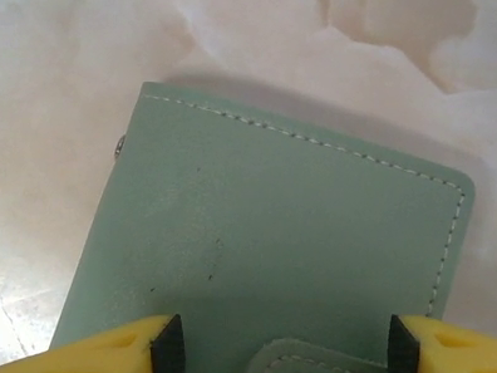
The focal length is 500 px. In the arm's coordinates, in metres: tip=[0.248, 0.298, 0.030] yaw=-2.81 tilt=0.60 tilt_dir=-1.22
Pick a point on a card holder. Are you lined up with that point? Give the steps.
Card holder: pixel (271, 236)
Spot straight below the gripper: (287, 333)
Offset right in the image ≈ -0.004 m
Offset up in the image ≈ 0.019 m
Image right, in the arm's axes = (cos(yaw), sin(yaw)) = (cos(-2.81), sin(-2.81)) = (-0.946, -0.326)
Image up, in the arm's axes = (-sin(yaw), cos(yaw)) = (0.326, -0.946)
Move = offset right × image right + offset up × image up = -0.004 × (-0.946, -0.326) + 0.019 × (0.326, -0.946) = (0.010, -0.017) m
Goal = tip + move = (0.248, 0.298) + (0.010, -0.017) = (0.258, 0.281) m
Length of the move = √(0.010² + (-0.017)²) = 0.01972 m
Lined up (within 0.02 m)? 0.01972 < 0.02, so yes
